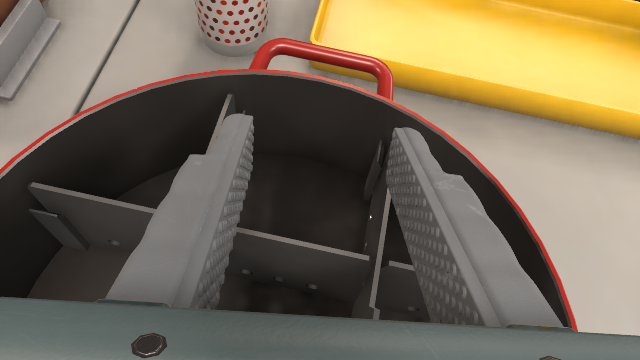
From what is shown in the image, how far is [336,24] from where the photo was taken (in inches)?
16.54

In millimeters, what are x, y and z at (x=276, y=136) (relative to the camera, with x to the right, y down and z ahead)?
(-29, -29, 332)

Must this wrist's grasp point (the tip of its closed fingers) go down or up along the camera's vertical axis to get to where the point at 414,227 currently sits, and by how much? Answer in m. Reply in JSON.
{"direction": "down", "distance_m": 0.028}

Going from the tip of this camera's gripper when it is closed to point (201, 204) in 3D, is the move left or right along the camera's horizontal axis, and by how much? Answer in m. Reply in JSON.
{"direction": "left", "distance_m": 0.031}

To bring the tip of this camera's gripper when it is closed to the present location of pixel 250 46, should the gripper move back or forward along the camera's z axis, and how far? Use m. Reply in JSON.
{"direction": "forward", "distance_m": 0.184}

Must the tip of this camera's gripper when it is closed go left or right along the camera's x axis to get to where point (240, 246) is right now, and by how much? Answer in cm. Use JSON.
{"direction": "left", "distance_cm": 4.2}

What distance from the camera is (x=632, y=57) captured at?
432 millimetres

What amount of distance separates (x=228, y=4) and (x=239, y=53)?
50 millimetres

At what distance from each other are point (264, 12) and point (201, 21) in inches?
1.88

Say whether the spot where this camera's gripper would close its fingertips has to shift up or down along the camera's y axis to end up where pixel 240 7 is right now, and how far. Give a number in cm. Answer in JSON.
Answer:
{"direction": "up", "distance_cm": 10.8}

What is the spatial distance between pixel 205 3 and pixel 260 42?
0.06m

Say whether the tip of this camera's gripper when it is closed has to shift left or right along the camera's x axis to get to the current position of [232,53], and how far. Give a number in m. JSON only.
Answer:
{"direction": "left", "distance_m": 0.069}

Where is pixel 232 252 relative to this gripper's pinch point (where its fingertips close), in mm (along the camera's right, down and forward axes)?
(-48, 52, 63)

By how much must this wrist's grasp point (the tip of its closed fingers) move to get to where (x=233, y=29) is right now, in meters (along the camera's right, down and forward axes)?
(-0.064, -0.098, 0.162)

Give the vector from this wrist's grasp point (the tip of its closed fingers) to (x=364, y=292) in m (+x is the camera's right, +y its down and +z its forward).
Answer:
(0.023, 0.072, 0.054)

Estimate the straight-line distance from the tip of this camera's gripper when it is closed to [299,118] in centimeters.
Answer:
10.8

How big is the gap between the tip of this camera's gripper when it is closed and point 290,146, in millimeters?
136

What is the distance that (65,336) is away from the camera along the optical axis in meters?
0.07

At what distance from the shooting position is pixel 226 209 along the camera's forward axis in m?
0.13

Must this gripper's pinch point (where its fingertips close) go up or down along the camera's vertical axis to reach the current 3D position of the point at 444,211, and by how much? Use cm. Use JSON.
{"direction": "down", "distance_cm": 2.2}
